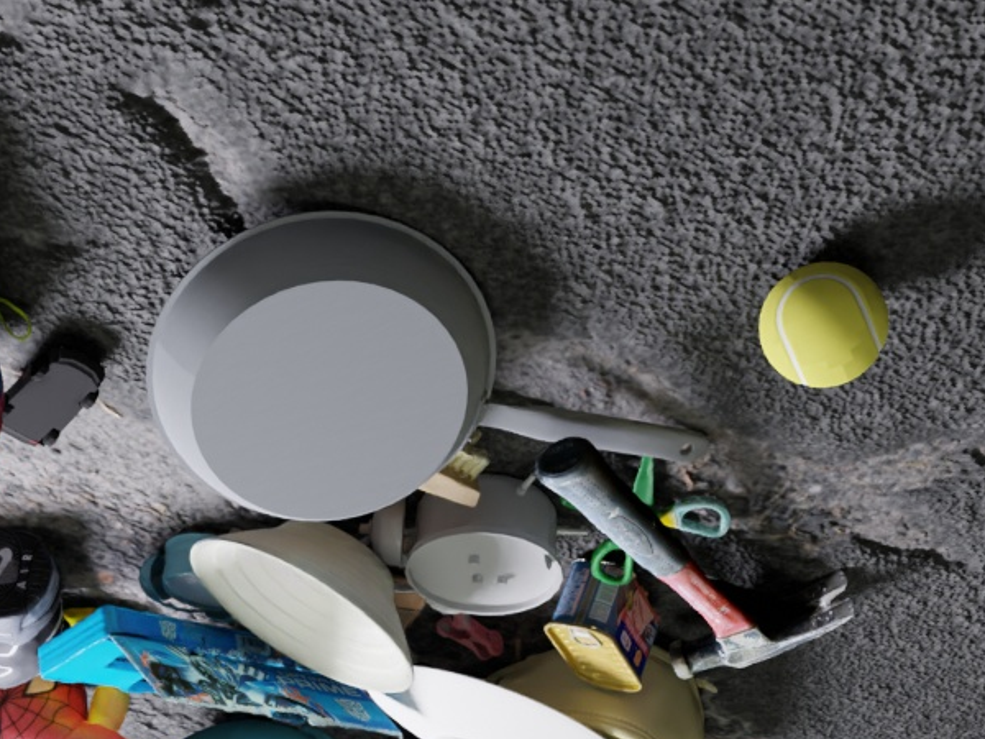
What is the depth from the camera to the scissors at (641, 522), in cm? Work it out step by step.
Edge pixels: (541, 456), (720, 537)
Real size across the view ≈ 13.1 cm
Apparent size = √((720 - 541)² + (537 - 456)²) = 196 px
Focal length ≈ 1510 px
Distance from the camera = focal length · real size / apparent size = 1510 · 13.1 / 196 = 100.9 cm
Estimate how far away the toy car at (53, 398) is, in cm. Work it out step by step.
Edge pixels: (94, 344), (15, 437)
Real size across the view ≈ 7.7 cm
Apparent size = √((94 - 15)² + (437 - 344)²) = 122 px
Distance from the camera = focal length · real size / apparent size = 1510 · 7.7 / 122 = 95.3 cm
